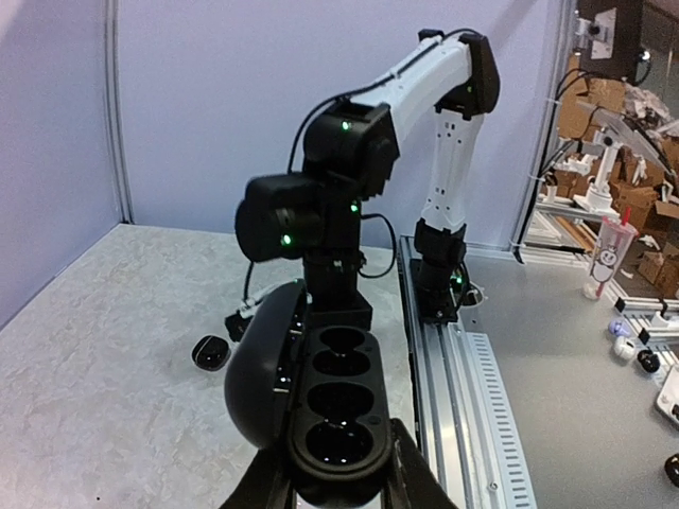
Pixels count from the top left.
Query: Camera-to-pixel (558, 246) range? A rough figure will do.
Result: 90cm
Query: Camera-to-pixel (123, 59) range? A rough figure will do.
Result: 69cm
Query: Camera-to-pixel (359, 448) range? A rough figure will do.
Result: 7cm
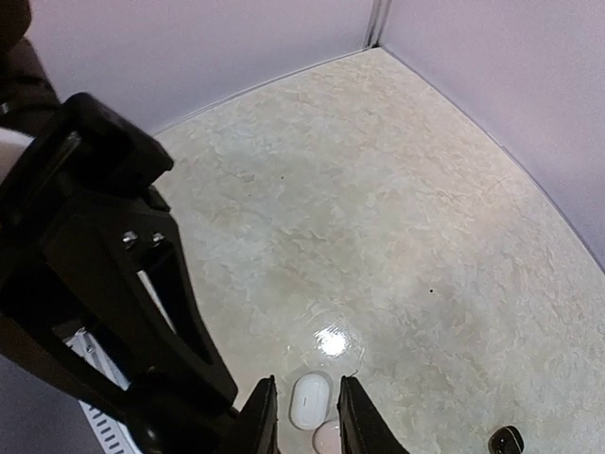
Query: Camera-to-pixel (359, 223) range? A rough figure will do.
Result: 46cm
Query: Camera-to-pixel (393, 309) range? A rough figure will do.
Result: 40cm
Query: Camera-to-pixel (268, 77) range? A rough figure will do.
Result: 64cm
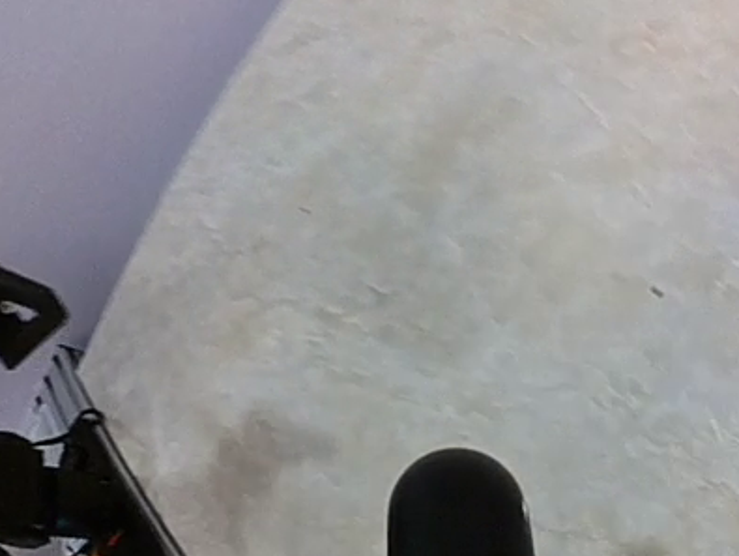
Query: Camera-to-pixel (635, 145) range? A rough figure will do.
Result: 34cm
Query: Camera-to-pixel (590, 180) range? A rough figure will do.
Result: 35cm
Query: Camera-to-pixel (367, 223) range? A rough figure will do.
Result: 44cm
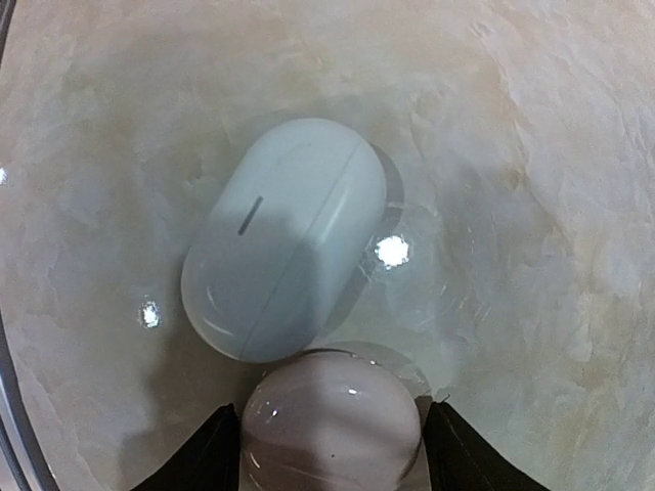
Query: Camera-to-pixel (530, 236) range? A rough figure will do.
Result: 10cm
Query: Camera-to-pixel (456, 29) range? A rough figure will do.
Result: 11cm
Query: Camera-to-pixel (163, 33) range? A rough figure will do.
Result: 11cm
